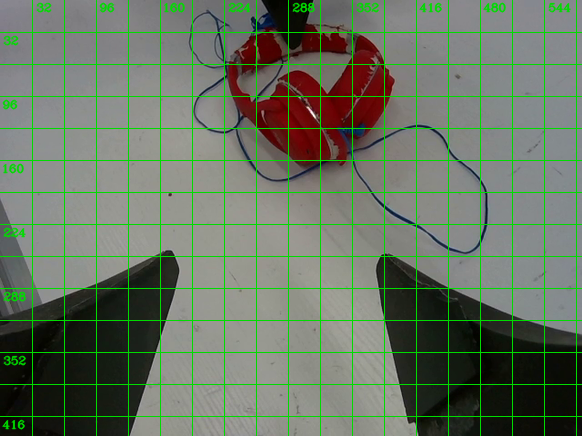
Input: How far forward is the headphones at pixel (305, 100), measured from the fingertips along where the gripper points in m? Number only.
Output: 0.182
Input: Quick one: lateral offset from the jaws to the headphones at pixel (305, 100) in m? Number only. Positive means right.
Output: +0.016
